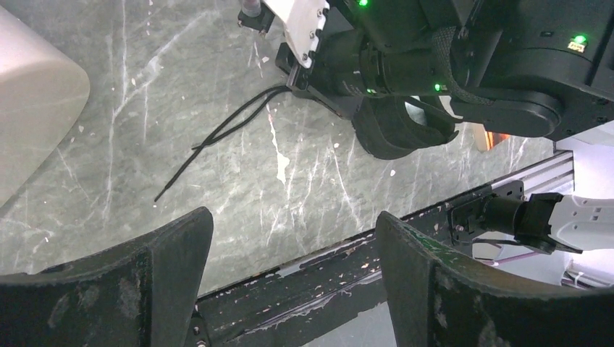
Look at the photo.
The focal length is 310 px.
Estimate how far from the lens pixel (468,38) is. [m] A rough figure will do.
0.18 meters.
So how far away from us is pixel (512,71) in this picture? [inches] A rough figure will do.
6 inches.
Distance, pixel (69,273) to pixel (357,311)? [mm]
452 millimeters.
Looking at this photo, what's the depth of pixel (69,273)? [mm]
70 millimeters.
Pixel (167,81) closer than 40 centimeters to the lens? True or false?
True.
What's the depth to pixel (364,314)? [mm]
470 millimeters.
